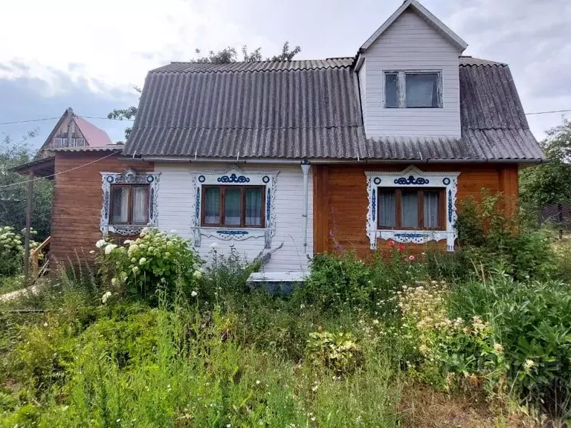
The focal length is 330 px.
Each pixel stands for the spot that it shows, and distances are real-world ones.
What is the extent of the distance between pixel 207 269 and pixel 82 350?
12.8ft

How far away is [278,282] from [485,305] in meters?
3.80

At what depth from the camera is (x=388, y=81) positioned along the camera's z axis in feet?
27.7

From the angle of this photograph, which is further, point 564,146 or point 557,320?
point 564,146

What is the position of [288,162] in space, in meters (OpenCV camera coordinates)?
(0.06, -1.20, 7.76)

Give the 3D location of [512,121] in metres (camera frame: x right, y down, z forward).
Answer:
(5.50, -2.25, 8.35)

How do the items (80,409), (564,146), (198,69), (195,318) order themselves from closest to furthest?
(80,409) < (195,318) < (198,69) < (564,146)

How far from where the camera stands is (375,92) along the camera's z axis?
8317 millimetres

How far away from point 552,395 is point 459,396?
0.72m

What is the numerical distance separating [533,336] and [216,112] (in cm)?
809

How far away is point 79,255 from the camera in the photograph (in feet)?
27.3

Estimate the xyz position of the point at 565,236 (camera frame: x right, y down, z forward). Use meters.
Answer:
(8.61, 0.70, 10.67)

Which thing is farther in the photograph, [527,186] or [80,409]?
[527,186]

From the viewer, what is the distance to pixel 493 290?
11.6ft

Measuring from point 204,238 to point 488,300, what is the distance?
238 inches

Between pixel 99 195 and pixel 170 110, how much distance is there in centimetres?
289

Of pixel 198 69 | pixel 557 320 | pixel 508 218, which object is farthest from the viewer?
pixel 198 69

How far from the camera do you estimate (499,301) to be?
3.29m

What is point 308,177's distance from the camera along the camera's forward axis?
800 centimetres

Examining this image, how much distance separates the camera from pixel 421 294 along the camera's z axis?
4.65 m

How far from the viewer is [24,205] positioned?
12003 millimetres

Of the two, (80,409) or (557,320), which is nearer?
(80,409)

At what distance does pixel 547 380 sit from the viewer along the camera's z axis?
273cm
